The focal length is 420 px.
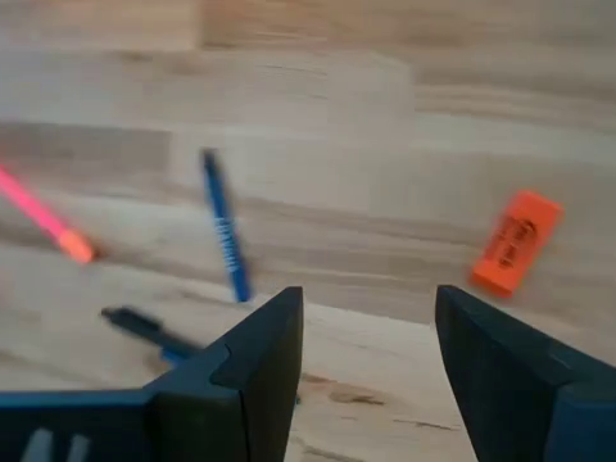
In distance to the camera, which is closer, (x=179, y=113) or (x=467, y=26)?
(x=467, y=26)

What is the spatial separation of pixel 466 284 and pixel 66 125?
261mm

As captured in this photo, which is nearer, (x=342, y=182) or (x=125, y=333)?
(x=342, y=182)

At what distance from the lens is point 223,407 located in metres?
0.05

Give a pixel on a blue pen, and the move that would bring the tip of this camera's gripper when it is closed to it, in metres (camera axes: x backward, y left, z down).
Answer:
(222, 225), offset (-0.131, 0.066, -0.022)

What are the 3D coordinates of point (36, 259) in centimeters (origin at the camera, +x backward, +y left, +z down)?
(-30.8, 19.3, 2.1)

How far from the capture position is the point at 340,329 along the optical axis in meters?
0.23

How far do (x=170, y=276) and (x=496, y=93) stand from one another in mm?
210

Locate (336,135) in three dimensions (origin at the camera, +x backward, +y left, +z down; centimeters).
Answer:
(-20.8, -1.5, -4.8)

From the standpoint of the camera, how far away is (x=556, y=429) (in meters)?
0.06

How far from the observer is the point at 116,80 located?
25.3cm

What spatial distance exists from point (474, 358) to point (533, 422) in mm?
20

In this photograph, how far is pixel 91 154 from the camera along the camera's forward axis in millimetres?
271

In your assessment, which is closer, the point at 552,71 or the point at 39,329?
the point at 552,71

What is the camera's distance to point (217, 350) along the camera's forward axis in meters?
0.07

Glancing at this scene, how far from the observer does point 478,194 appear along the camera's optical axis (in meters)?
0.19

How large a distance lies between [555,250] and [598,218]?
0.02 meters

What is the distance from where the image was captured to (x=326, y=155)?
0.696 ft
